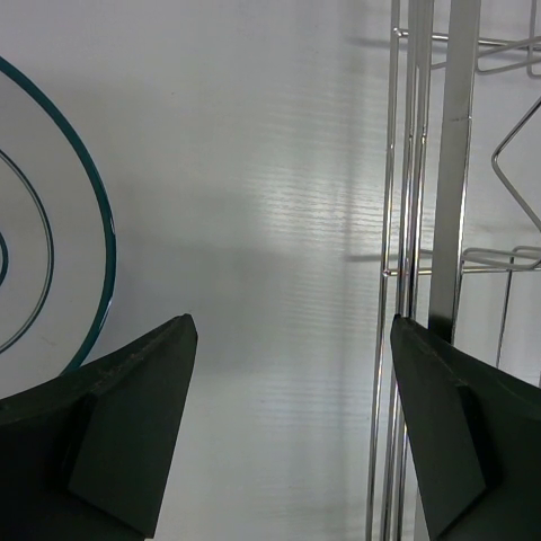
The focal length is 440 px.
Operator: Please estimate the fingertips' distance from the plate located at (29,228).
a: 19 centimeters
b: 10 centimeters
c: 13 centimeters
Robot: c
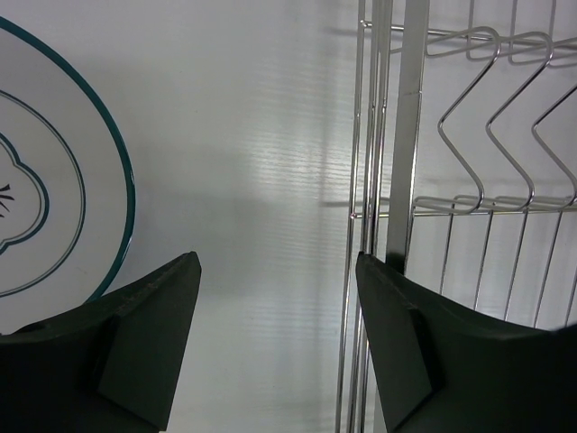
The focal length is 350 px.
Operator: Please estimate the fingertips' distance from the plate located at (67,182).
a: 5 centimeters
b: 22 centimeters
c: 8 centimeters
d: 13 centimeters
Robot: d
